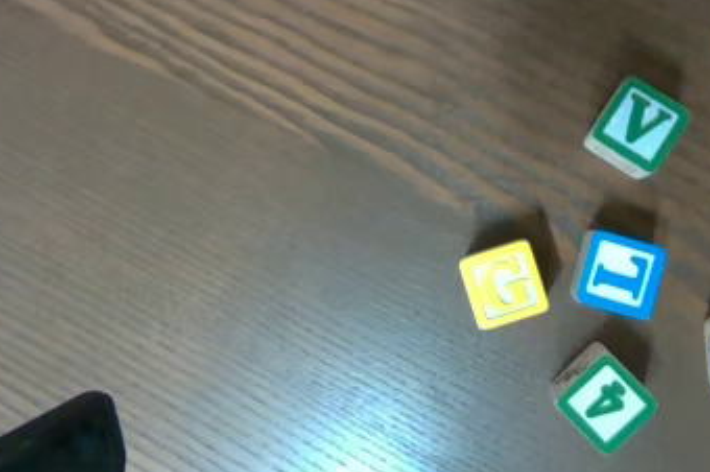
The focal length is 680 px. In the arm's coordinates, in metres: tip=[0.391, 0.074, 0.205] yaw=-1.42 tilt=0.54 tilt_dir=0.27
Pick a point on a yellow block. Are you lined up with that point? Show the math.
Yellow block: at (500, 270)
Where the gripper would land: (469, 312)
Gap right in the picture ≈ 0.013 m
Gap up in the picture ≈ 0.017 m
Picture right, in the arm's axes = (cos(yaw), sin(yaw)) = (cos(-1.42), sin(-1.42)) = (0.150, -0.989)
Picture up, in the arm's axes = (-sin(yaw), cos(yaw)) = (0.989, 0.150)
Move = gap right × picture right + gap up × picture up = 0.013 × (0.150, -0.989) + 0.017 × (0.989, 0.150) = (0.019, -0.010) m
New position = tip + move = (0.391, 0.074) + (0.019, -0.010) = (0.410, 0.064) m
Length of the move = √(0.019² + (-0.010)²) = 0.021 m
Lined up (within 0.02 m)? 0.021 ≥ 0.02, so no
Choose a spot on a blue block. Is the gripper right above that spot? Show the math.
Blue block: at (619, 270)
Where the gripper would land: (469, 312)
Gap right in the picture ≈ 0.060 m
Gap up in the picture ≈ 0.018 m
Picture right, in the arm's axes = (cos(yaw), sin(yaw)) = (cos(-1.42), sin(-1.42)) = (0.150, -0.989)
Picture up, in the arm's axes = (-sin(yaw), cos(yaw)) = (0.989, 0.150)
Move = gap right × picture right + gap up × picture up = 0.060 × (0.150, -0.989) + 0.018 × (0.989, 0.150) = (0.027, -0.057) m
New position = tip + move = (0.391, 0.074) + (0.027, -0.057) = (0.418, 0.017) m
Length of the move = √(0.027² + (-0.057)²) = 0.063 m
Lined up (within 0.02 m)? 0.063 ≥ 0.02, so no
